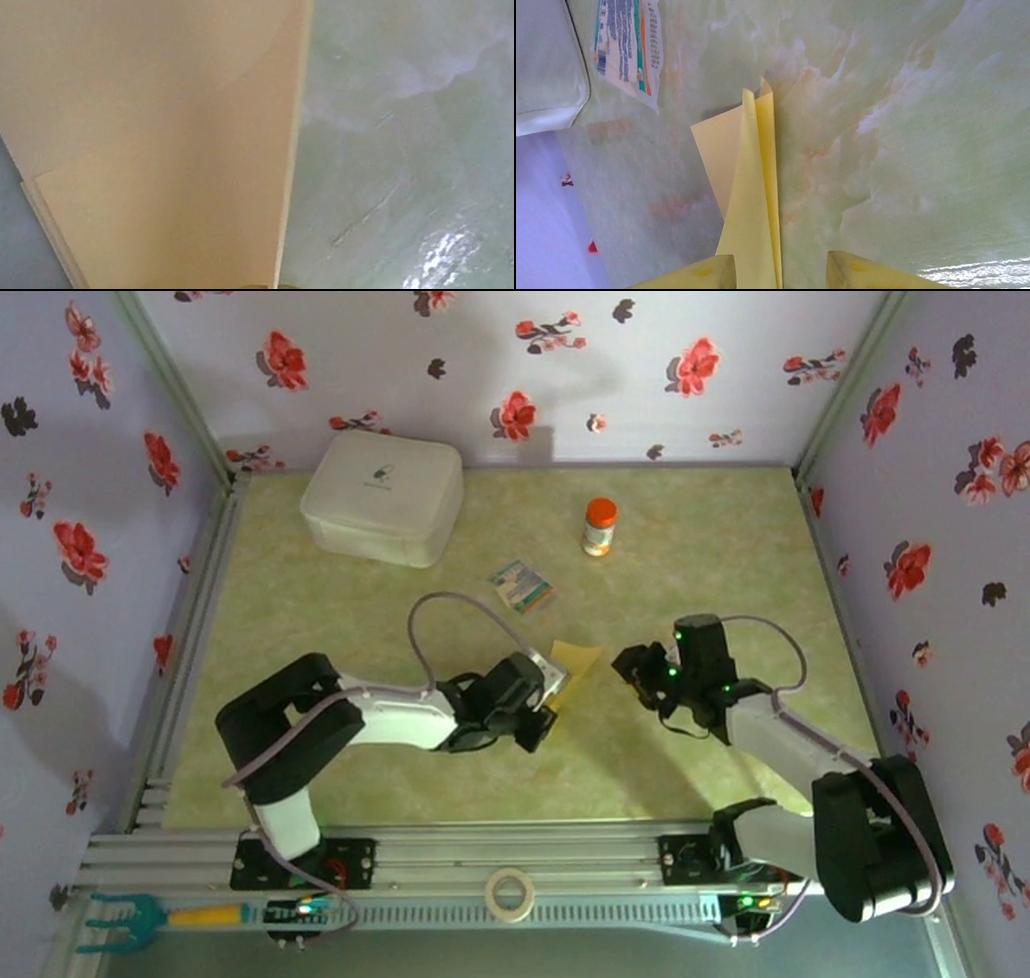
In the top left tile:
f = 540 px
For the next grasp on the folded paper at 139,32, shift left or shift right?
Left.

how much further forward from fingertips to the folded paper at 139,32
About 27 mm.

